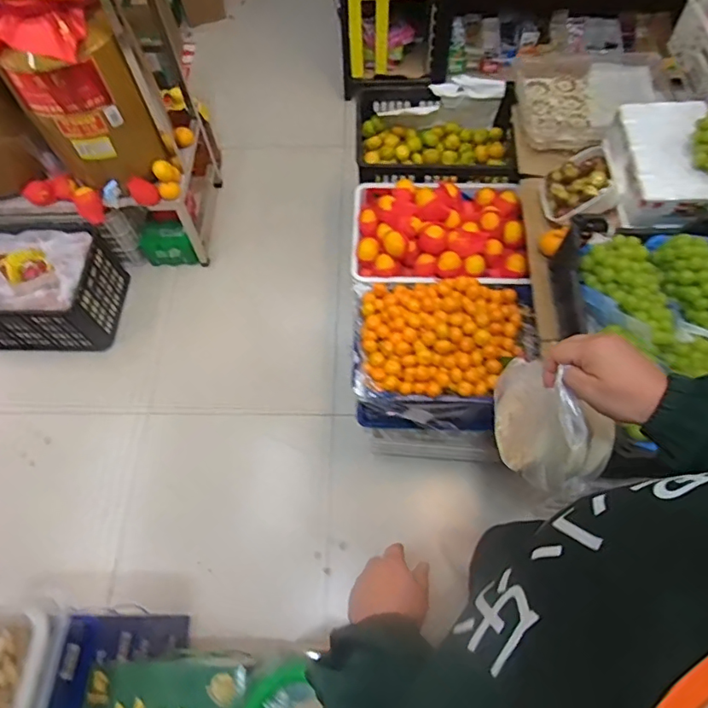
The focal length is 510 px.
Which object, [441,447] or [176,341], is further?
[176,341]

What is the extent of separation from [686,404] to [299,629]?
1.23m

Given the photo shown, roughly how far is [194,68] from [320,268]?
136.5 cm

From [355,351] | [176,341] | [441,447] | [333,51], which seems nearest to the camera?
[355,351]

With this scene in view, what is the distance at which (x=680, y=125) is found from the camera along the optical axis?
1.11 meters

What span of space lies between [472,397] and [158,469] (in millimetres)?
943

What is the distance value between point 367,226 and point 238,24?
5.725 feet

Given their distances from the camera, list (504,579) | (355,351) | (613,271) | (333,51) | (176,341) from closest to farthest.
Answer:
(504,579) < (613,271) < (355,351) < (176,341) < (333,51)

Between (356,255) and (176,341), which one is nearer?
(356,255)

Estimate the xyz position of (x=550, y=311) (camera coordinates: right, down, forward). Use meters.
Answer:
(0.450, -0.097, 1.162)

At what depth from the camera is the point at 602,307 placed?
102.2 cm

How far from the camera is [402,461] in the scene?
1556mm

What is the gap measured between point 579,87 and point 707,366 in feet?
2.91

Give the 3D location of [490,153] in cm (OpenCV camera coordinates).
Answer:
(43.5, -64.2, 162.4)

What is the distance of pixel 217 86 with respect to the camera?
98.01 inches

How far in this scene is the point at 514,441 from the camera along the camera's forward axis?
0.61 m

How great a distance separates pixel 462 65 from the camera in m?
2.04

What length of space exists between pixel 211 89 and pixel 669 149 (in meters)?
2.14

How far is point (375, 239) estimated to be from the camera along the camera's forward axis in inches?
52.59

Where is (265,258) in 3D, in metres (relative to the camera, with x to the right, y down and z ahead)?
(-0.321, -0.349, 1.846)

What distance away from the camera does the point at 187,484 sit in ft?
4.86

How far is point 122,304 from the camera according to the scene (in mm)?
1786

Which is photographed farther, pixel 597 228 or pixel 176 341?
pixel 176 341
